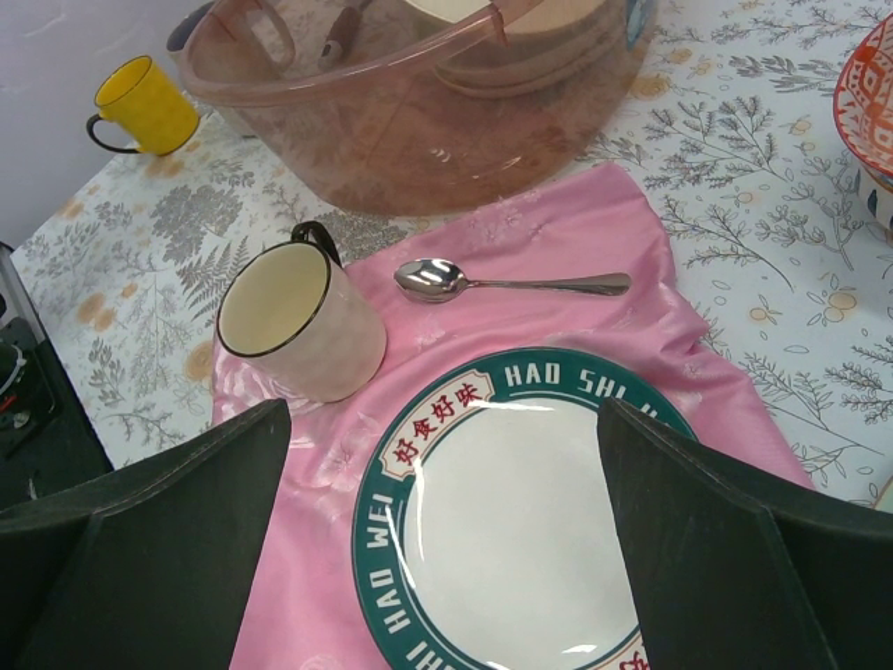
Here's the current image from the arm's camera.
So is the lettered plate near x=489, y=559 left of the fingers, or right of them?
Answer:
right
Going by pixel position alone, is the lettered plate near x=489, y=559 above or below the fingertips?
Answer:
below
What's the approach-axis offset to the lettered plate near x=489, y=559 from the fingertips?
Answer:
roughly 2.0 cm
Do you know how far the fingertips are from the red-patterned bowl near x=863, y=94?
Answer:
roughly 27.2 cm
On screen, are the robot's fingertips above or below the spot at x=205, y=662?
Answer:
above
